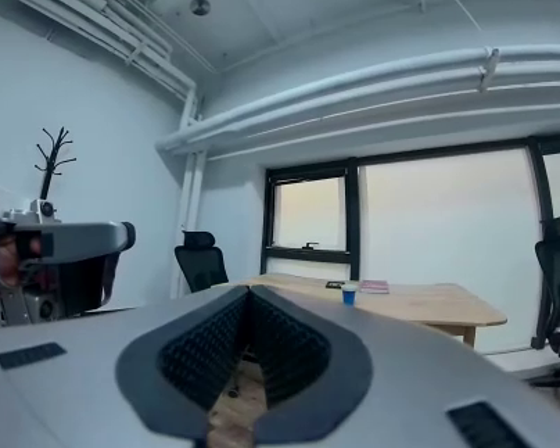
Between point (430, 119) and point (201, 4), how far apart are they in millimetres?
2222

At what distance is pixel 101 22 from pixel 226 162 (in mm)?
2060

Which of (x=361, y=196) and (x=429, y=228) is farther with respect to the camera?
(x=361, y=196)

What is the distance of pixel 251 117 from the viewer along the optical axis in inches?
60.46

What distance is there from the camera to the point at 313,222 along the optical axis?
2.129 m

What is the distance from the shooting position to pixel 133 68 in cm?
174.2

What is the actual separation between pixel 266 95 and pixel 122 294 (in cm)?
270.4

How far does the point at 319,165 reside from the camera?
6.754 ft

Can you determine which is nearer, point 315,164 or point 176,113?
point 315,164

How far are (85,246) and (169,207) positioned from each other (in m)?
2.561

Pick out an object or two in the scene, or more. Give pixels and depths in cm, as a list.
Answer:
- small blue cup [348, 293]: 101.6 cm
- pale wooden table [419, 307]: 89.8 cm

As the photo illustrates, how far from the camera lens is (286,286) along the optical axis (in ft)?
4.588

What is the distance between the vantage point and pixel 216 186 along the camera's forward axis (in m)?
2.349

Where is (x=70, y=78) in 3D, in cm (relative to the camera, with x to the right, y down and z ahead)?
(-214.0, -139.0, 112.9)

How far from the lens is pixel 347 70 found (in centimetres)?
158.2

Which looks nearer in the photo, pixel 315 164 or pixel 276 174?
pixel 315 164

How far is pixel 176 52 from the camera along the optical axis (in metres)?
1.845

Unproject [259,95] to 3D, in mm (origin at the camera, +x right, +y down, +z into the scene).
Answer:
(-201, -1445, 2035)
